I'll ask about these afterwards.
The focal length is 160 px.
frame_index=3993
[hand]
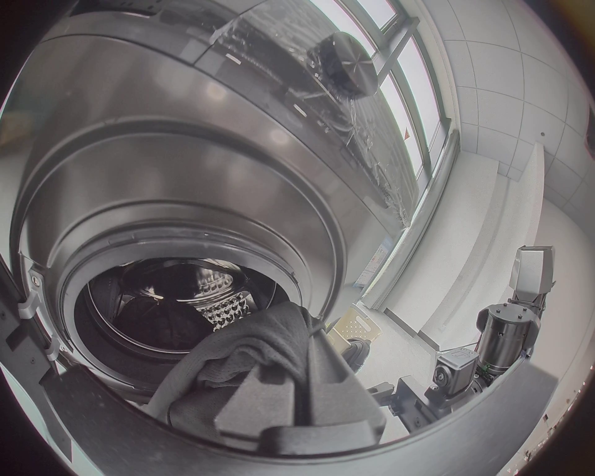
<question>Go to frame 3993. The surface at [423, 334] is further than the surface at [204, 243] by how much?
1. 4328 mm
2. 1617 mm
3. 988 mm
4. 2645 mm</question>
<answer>2</answer>
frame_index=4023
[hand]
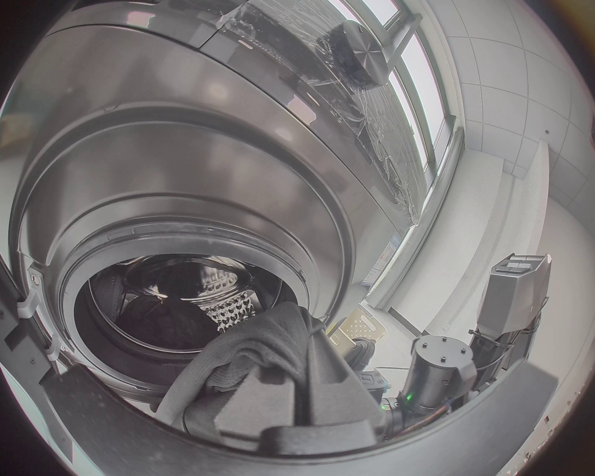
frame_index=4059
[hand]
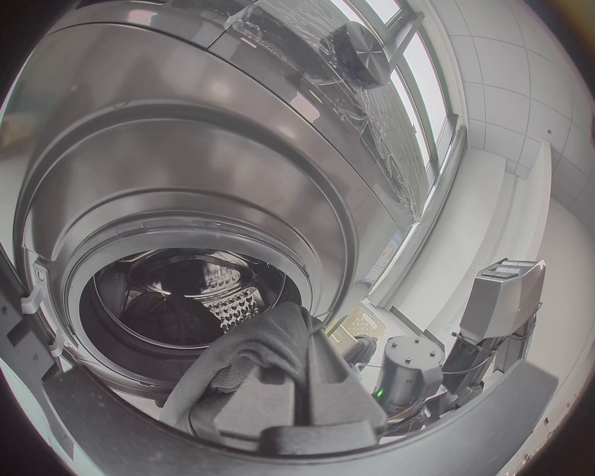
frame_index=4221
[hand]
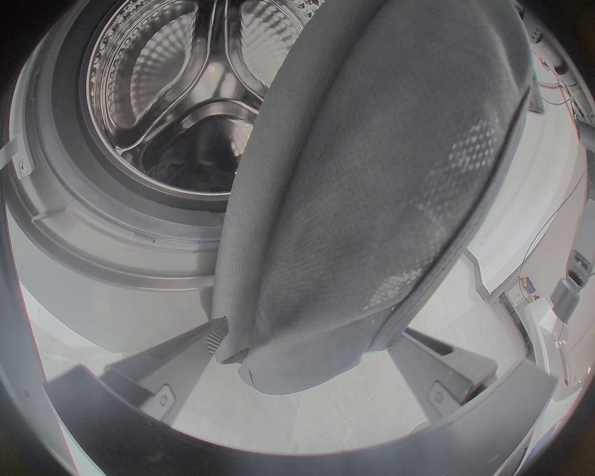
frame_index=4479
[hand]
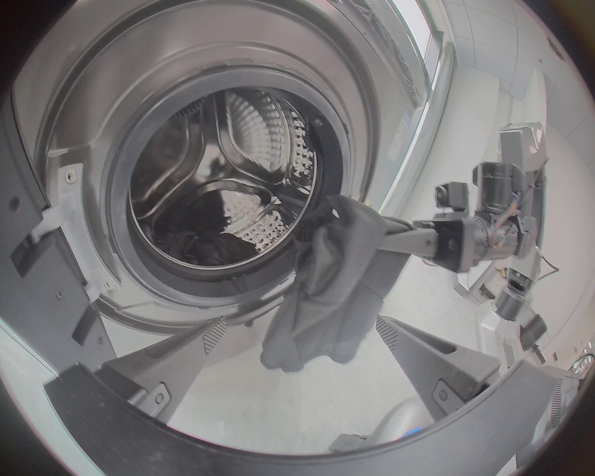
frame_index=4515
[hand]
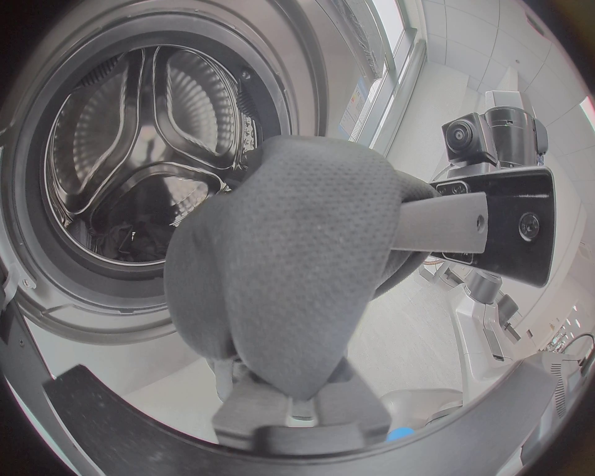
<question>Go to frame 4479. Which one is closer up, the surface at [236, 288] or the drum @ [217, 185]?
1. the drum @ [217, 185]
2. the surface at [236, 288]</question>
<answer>2</answer>
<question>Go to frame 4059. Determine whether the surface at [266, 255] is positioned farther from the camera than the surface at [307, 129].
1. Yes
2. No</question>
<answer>1</answer>
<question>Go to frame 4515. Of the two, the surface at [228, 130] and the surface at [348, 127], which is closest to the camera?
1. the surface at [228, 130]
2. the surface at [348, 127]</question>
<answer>2</answer>
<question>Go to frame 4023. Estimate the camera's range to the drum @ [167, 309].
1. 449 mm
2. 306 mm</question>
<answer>2</answer>
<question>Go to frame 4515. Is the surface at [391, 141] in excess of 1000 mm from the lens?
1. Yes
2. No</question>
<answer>1</answer>
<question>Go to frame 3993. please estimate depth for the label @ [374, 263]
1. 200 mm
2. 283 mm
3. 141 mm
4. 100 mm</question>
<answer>2</answer>
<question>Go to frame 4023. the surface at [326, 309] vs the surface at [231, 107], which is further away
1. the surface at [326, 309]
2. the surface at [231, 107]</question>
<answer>1</answer>
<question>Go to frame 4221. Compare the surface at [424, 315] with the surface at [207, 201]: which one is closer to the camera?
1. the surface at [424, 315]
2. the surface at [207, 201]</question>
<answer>2</answer>
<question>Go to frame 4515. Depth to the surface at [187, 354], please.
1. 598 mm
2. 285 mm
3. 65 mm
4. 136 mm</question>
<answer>2</answer>
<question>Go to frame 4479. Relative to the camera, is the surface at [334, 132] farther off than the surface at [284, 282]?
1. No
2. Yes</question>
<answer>1</answer>
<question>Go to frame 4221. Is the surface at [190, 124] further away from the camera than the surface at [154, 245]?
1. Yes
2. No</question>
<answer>1</answer>
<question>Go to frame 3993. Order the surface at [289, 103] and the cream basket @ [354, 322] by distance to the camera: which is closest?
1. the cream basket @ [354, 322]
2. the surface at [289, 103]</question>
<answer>2</answer>
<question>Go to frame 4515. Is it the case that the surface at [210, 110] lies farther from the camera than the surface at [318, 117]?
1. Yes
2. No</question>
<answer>1</answer>
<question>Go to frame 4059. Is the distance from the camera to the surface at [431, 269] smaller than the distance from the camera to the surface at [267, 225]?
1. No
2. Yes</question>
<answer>1</answer>
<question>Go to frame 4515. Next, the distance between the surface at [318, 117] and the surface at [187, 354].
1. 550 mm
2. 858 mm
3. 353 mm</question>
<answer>1</answer>
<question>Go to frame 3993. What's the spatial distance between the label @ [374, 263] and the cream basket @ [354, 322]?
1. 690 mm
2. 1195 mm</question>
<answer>1</answer>
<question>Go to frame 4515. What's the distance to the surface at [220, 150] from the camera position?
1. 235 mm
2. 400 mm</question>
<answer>2</answer>
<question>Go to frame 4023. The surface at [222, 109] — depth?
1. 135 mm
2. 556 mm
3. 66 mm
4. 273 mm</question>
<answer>3</answer>
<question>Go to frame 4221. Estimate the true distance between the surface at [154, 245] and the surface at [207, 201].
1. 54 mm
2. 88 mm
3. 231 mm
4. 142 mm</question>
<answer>2</answer>
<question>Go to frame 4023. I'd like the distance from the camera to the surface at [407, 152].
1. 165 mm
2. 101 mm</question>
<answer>1</answer>
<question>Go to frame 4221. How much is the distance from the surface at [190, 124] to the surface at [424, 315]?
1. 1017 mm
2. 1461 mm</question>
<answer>1</answer>
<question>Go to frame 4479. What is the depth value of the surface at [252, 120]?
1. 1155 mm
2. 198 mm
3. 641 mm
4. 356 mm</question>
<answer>4</answer>
